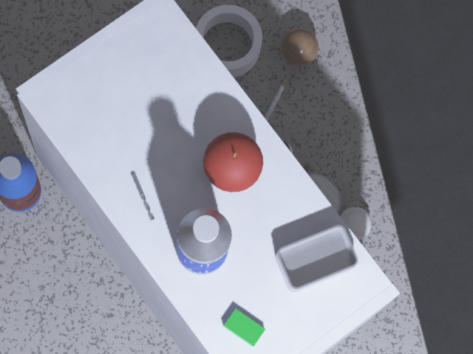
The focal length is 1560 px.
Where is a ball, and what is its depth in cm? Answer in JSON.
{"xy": [358, 221], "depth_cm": 228.2}
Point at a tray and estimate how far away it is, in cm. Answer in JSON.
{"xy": [316, 258], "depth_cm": 195.3}
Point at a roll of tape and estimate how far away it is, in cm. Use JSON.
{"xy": [244, 22], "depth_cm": 235.6}
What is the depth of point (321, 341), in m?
1.93
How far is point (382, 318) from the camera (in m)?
2.30
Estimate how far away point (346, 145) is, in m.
2.36
